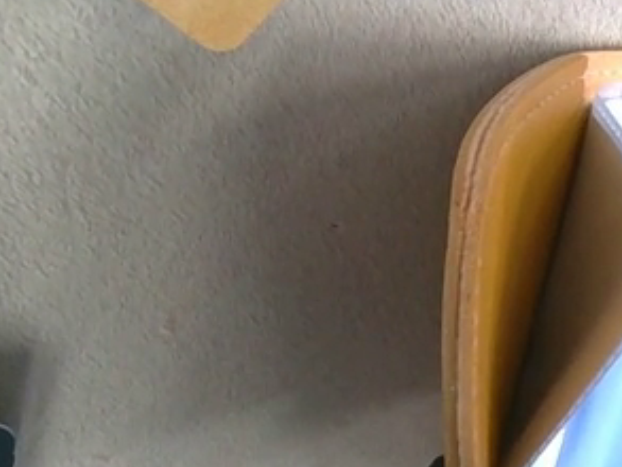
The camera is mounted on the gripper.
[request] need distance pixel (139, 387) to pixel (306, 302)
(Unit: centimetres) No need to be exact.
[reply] 3 centimetres
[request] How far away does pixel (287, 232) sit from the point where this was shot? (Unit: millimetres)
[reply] 131 millimetres
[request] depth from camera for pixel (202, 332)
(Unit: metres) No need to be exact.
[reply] 0.13 metres
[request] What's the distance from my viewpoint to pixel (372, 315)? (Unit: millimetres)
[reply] 145 millimetres
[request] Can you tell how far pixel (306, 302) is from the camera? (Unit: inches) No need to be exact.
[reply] 5 inches
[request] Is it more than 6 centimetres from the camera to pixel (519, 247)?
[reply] Yes
